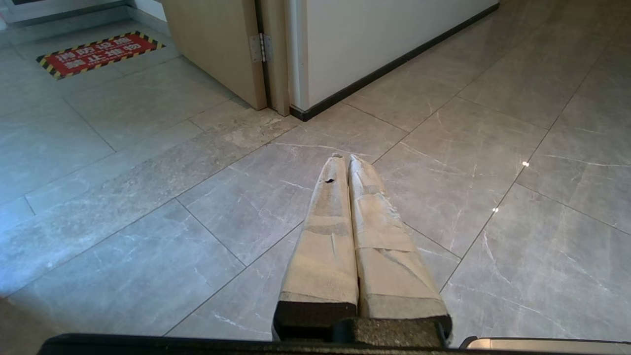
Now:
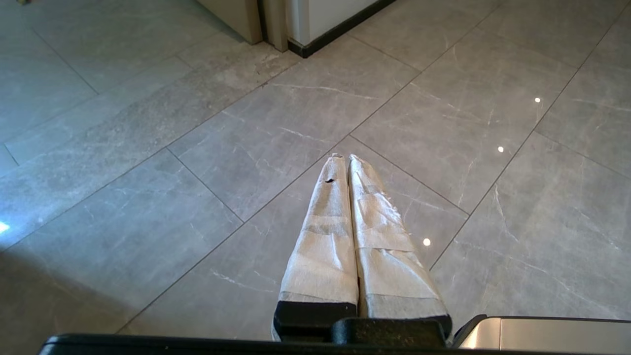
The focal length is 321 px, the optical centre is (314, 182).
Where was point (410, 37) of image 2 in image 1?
[398, 104]
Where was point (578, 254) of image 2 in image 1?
[569, 295]
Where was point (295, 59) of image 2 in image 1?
[296, 122]
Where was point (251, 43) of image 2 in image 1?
[257, 109]
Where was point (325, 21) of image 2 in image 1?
[322, 91]
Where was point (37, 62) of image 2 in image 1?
[64, 125]
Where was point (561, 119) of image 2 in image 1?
[539, 172]
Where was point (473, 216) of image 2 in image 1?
[464, 259]
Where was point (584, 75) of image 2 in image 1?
[555, 135]
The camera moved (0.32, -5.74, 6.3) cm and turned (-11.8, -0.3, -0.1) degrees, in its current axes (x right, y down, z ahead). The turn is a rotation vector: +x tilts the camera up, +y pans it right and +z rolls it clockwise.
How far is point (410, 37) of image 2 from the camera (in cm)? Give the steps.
In image 1: (398, 104)
Lens distortion: small
With the camera's turn undone = (398, 104) rotated by (11.8, 0.3, 0.1) degrees = (406, 29)
Disparity in y = 29 - 37 = -8 px, too small to triangulate
Depth ≈ 128.6 cm
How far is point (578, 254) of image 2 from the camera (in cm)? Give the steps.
In image 1: (569, 295)
Lens distortion: small
With the camera's turn undone = (569, 295) rotated by (11.8, 0.3, 0.1) degrees = (559, 226)
Disparity in y = 226 - 254 = -28 px
Pixels from centre = 226 - 182 = 44 px
Depth = (focal length · move down - pixels from centre · move ahead) / disparity = (321 · (-5.74) - 44 · 6.3) / (-28) = (-1842.54 - 277.2) / (-28) = -2119.74 / (-28) = 75.7 cm
